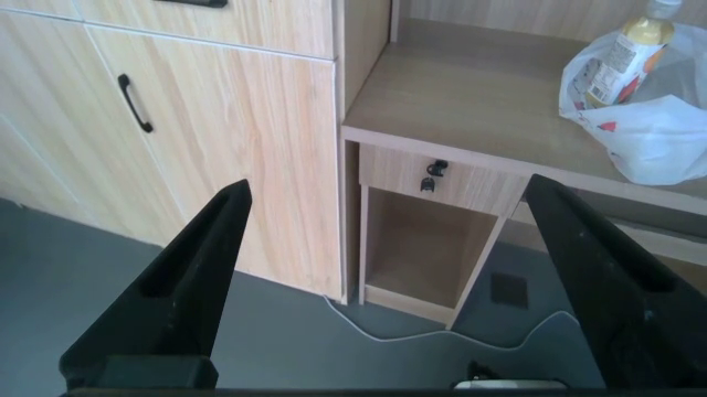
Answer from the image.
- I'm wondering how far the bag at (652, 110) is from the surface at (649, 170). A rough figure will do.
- Roughly 8 centimeters.
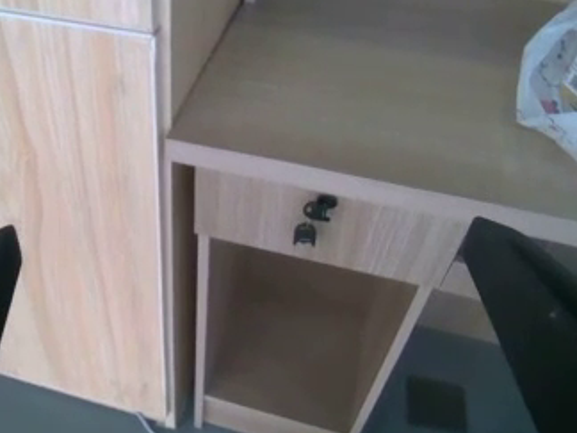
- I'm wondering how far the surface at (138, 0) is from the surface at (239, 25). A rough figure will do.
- Roughly 26 centimeters.
